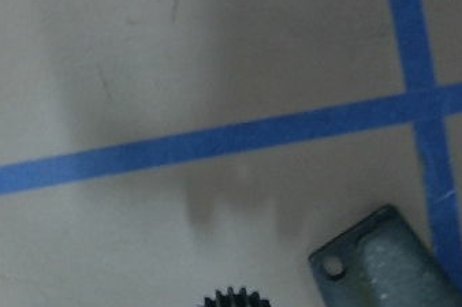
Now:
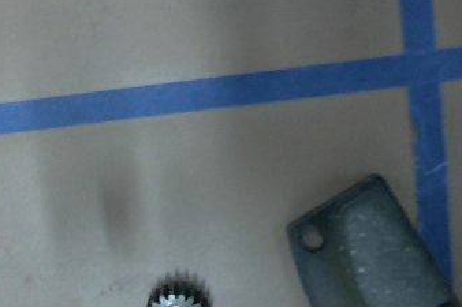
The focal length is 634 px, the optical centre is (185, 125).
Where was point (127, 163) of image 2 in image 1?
[150, 209]
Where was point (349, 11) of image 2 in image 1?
[354, 54]
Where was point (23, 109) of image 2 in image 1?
[47, 166]
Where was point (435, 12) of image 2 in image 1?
[437, 50]
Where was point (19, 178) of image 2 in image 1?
[49, 229]
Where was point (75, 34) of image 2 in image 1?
[91, 92]
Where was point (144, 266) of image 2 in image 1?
[172, 302]
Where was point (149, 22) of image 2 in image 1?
[162, 76]
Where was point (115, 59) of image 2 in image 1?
[131, 113]
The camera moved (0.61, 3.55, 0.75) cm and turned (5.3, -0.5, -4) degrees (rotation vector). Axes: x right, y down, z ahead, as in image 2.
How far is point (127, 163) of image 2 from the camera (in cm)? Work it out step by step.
Same point in image 1: (150, 209)
Lens distortion: small
Without the rotation = (150, 209) rotated by (-5.3, 0.5, 4) degrees = (147, 267)
Parallax in y = 267 - 163 = 104 px
Pixels from centre = 267 - 125 = 142 px
Depth = (focal length × move down - pixels from centre × move ahead) / parallax = (634 × 3.55 - 142 × 0.75) / 104 = (2250.7 - 106.5) / 104 = 2144.2 / 104 = 20.6 cm
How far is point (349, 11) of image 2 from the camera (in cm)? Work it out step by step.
Same point in image 1: (354, 54)
Lens distortion: small
Without the rotation = (354, 54) rotated by (-5.3, 0.5, 4) degrees = (362, 125)
Parallax in y = 125 - 11 = 114 px
Pixels from centre = 125 - 125 = 0 px
Depth = (focal length × move down - pixels from centre × move ahead) / parallax = (634 × 3.55 - 0 × 0.75) / 114 = (2250.7 - 0) / 114 = 2250.7 / 114 = 19.7 cm
